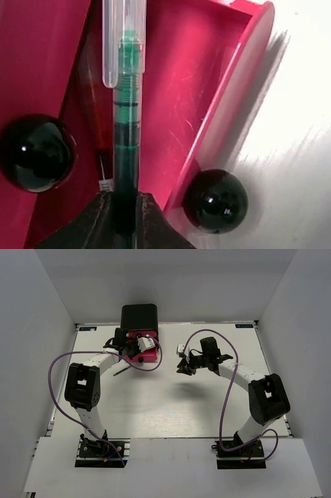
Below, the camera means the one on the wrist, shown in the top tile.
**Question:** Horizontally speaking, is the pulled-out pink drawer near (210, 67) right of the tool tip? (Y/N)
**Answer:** Y

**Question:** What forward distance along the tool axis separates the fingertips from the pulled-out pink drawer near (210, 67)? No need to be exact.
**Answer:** 8 cm from the fingertips.

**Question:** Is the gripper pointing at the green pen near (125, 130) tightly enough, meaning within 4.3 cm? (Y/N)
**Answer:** Y

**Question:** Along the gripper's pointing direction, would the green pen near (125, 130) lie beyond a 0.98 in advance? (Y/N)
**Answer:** N

